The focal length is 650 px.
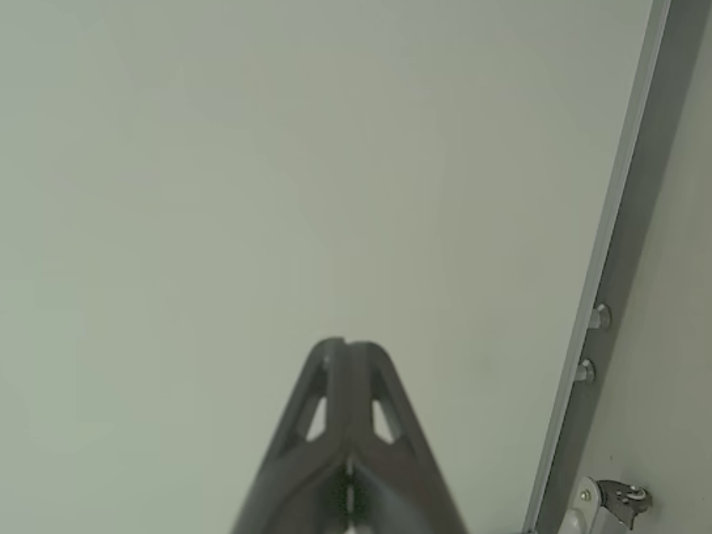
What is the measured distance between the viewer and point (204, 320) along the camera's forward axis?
0.81 m

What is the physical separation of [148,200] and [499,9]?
1.399 feet

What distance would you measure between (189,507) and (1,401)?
308mm

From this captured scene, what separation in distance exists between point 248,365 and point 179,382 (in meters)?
0.09

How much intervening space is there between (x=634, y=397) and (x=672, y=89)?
0.41 metres

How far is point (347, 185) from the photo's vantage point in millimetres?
769

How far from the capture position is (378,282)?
82.9 centimetres

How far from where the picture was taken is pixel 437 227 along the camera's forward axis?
0.81 metres

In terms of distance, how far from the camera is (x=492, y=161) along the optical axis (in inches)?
30.79

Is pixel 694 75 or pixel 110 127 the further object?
pixel 694 75

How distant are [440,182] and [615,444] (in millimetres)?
497

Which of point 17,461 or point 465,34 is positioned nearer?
point 465,34

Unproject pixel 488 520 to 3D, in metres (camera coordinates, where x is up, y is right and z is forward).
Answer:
(-0.427, 0.227, 1.060)

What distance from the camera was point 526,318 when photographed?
2.910 ft

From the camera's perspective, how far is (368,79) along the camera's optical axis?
0.72 metres

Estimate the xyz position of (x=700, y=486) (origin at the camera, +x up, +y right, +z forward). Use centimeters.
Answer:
(-26.2, 41.6, 76.1)

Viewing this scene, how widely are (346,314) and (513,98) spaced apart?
32.2 centimetres

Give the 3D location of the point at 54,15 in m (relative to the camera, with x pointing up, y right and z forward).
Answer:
(0.244, -0.292, 0.644)

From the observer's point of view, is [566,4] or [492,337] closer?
[566,4]

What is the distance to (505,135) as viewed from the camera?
0.77 metres

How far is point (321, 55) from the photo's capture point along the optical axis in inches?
27.82
